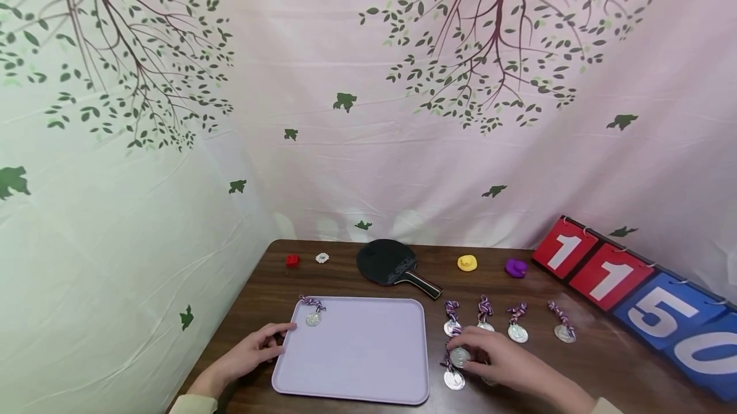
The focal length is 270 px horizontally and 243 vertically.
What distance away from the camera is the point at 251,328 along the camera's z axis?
2.024ft

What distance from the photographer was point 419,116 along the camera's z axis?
0.509 meters

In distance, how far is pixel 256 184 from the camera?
702 mm

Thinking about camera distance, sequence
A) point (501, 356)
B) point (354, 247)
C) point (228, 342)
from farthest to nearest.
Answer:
1. point (354, 247)
2. point (228, 342)
3. point (501, 356)

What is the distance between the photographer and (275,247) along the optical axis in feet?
2.779

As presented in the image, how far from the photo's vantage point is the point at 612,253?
1.718 ft

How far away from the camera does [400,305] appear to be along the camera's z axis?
613 mm

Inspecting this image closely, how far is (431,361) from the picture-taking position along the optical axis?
52.0 centimetres

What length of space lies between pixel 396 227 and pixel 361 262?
145mm

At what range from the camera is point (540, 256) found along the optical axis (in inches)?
25.82

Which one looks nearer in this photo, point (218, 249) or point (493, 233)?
point (218, 249)

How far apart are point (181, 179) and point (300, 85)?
309mm

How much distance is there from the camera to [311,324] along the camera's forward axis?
23.89 inches

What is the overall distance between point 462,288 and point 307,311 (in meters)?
0.375

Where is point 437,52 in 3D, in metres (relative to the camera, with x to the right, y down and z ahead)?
(0.119, -0.276, 0.428)

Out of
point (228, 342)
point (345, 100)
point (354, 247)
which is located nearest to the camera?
point (345, 100)

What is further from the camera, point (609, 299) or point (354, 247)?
point (354, 247)

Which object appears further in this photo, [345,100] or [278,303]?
[278,303]

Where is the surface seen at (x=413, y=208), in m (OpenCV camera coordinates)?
(0.126, 0.005, 0.686)

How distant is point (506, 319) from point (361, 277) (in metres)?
0.343

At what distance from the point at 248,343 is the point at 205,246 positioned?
25.2 cm

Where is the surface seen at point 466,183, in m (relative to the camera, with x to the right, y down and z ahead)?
(0.225, -0.058, 0.586)

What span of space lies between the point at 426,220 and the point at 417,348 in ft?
1.035
